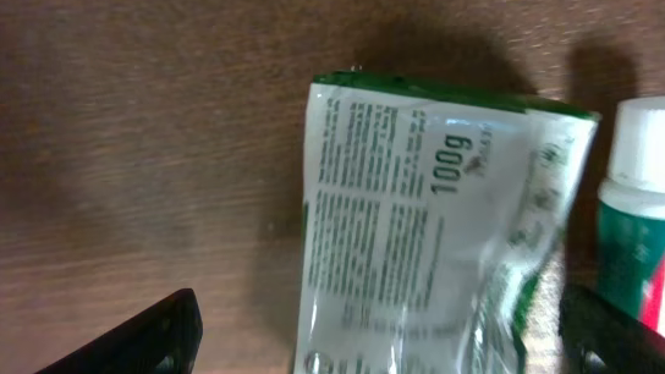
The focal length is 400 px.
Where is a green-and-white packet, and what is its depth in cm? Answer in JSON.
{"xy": [444, 165], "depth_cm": 7.1}
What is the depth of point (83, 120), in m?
0.105
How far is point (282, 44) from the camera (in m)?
0.098
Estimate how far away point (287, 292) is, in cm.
11.4
